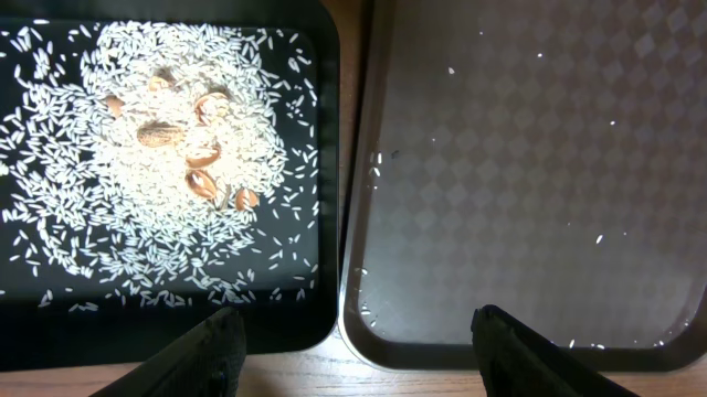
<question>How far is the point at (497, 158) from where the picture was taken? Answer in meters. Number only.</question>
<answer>0.229</answer>
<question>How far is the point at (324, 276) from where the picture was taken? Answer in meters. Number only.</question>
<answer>0.232</answer>
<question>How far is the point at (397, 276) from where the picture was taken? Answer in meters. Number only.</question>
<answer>0.240</answer>
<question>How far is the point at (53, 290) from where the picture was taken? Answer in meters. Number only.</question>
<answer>0.213</answer>
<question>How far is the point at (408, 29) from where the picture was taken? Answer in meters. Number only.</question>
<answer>0.203</answer>
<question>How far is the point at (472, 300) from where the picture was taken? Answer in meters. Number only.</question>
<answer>0.252</answer>
